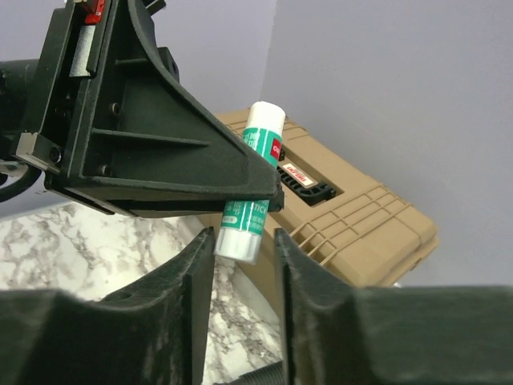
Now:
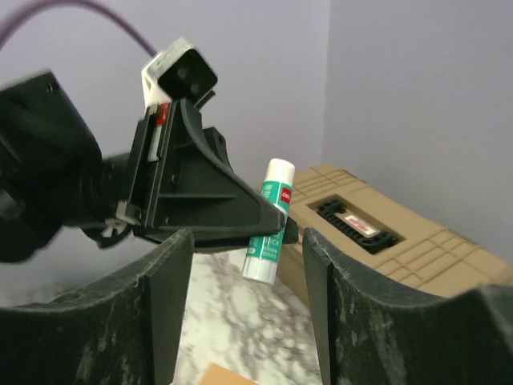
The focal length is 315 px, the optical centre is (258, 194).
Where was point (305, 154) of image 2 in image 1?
[243, 94]
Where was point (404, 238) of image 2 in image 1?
[342, 191]
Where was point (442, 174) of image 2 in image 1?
[382, 130]
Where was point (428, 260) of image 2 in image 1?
[364, 215]
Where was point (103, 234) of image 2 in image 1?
moved
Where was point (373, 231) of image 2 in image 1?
[311, 182]
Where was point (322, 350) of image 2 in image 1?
on the gripper
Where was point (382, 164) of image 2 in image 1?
[324, 113]
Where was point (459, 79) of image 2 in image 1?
[418, 27]
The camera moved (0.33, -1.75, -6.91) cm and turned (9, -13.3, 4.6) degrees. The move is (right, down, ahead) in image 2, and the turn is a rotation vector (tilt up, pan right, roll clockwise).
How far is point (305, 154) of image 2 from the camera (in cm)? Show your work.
Match in image 1: (243, 94)
Lens distortion: small
Corrected for the turn = (243, 94) rotated by (-9, 13.3, -4.6) degrees = (310, 144)
Shift in y = 144 - 154 = -10 px
Pixels from centre = 144 - 194 = -50 px
Depth = (focal length * move down - pixels from centre * move ahead) / shift = (315 * (-1.75) - (-50) * (-6.91)) / (-10) = (-551.25 - 345.5) / (-10) = -896.75 / (-10) = 89.7 cm
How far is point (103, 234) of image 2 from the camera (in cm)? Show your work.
Match in image 1: it moved, so can't triangulate
Depth ≈ 26.2 cm
